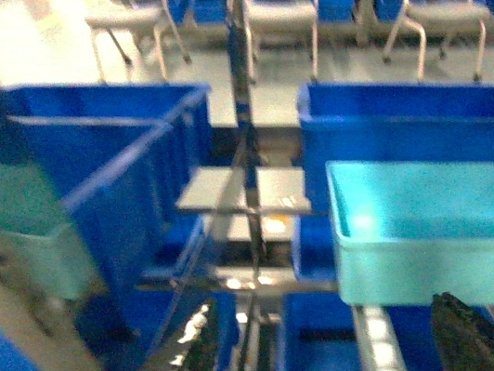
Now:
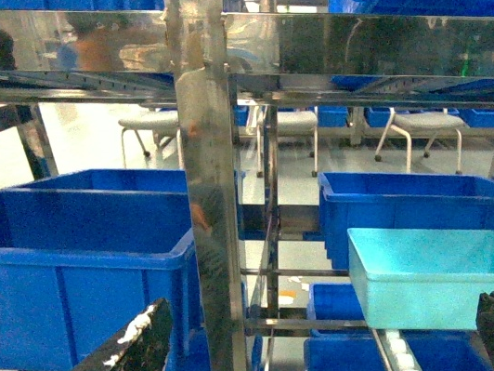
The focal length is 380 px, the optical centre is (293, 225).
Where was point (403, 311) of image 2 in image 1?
[386, 286]
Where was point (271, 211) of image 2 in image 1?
[246, 135]
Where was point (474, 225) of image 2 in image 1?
[492, 157]
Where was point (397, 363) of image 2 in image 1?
[374, 356]
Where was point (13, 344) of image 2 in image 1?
out of view
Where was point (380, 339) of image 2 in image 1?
[357, 316]
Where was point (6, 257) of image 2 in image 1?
out of view
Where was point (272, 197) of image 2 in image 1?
[245, 118]
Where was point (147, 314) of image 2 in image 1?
on the gripper
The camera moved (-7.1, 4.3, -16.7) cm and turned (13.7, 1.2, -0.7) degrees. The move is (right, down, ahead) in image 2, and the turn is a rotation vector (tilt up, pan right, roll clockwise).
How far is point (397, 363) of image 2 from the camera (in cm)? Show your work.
Match in image 1: (374, 356)
Lens distortion: small
Corrected for the turn = (374, 356) rotated by (-13.7, -1.2, 0.7) degrees = (373, 469)
Parallax in y = 469 - 363 = 106 px
Pixels from centre = 469 - 225 = 244 px
Depth = (focal length × move down - pixels from centre × move ahead) / parallax = (380 × 4.3 - 244 × (-16.7)) / 106 = (1634 - (-4074.8)) / 106 = 5708.8 / 106 = 53.9 cm
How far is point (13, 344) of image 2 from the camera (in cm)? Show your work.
Match in image 1: out of view, so can't triangulate
Depth ≈ 47.0 cm
